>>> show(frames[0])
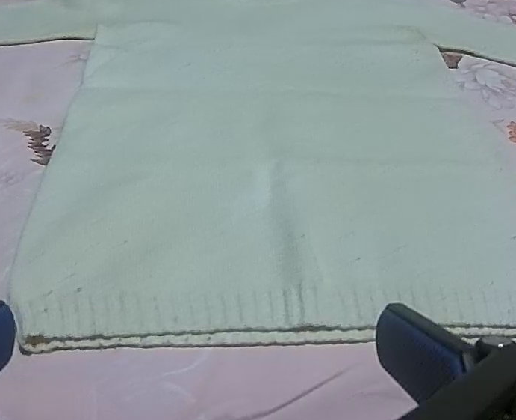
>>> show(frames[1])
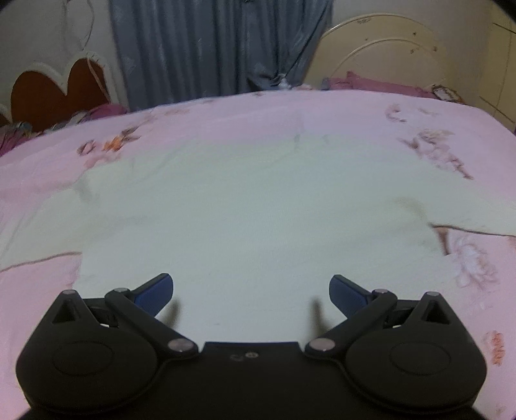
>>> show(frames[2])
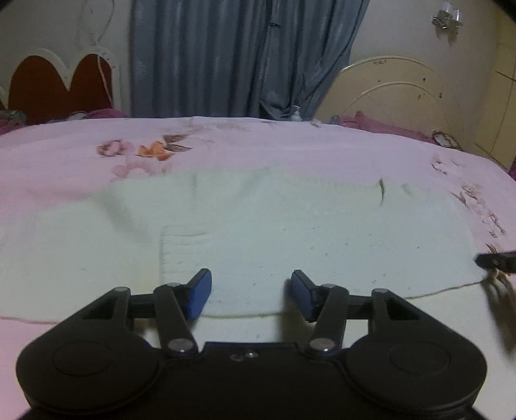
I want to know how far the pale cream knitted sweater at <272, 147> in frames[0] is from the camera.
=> 0.424 meters, roughly.
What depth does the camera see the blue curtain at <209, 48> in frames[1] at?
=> About 1.168 meters.
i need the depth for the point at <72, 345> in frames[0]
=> Close to 0.277 meters.
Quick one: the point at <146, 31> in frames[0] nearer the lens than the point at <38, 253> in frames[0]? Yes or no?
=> no
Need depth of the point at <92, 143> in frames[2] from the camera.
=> About 0.274 meters from the camera.
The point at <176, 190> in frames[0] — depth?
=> The point at <176, 190> in frames[0] sits about 0.376 meters away.
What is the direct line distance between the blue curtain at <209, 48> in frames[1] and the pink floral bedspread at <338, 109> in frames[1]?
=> Just about 1.188 meters.
